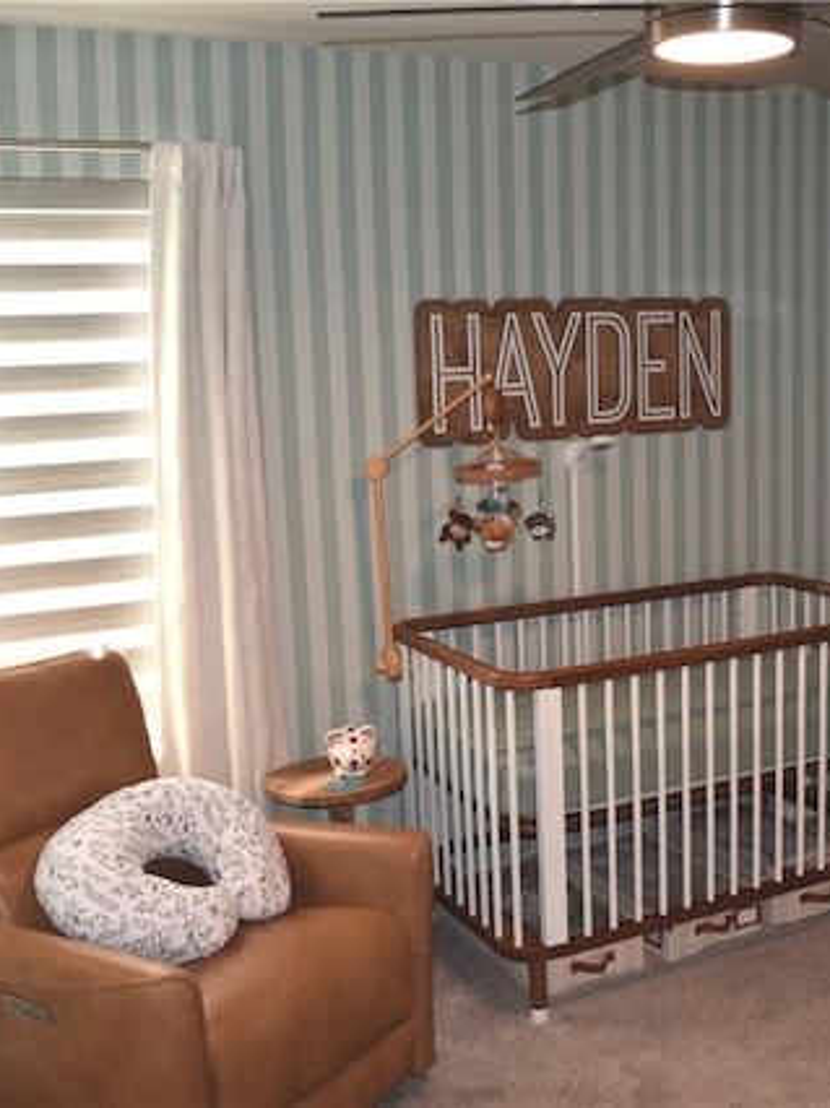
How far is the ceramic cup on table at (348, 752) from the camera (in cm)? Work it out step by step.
Endpoints: (351, 723), (351, 787)
Physical span ≈ 16.0 cm
Apparent span = 787 − 723 = 64 px
Focal length ≈ 1310 px
Distance from the camera = focal length × physical span ÷ apparent span = 1310 × 16.0 ÷ 64 = 327.5 cm
